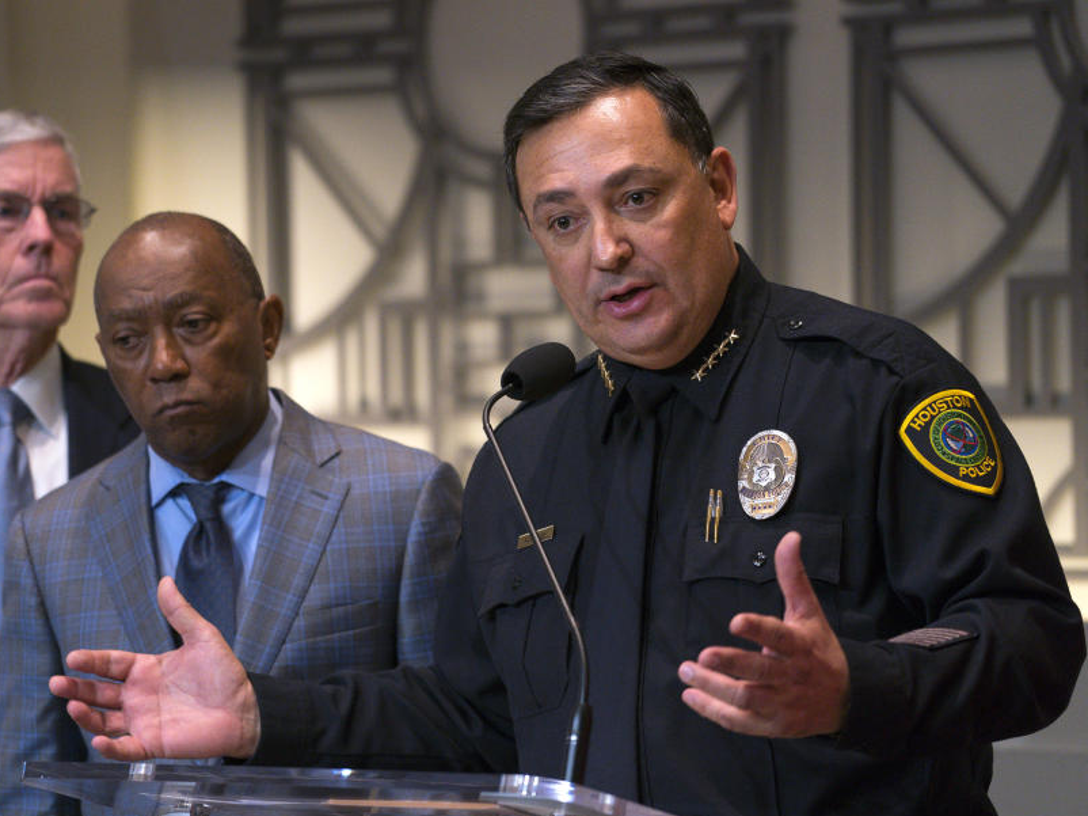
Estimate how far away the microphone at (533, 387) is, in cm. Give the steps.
Opposite edges: (547, 341), (566, 782)
Physical span across the view ~ 34.9 cm
Span in pixels = sqrt((566 - 547)**2 + (782 - 341)**2) = 441 px
Focal length ~ 4600 px
Depth = focal length * physical span / span in pixels = 4600 * 34.9 / 441 = 364.0 cm
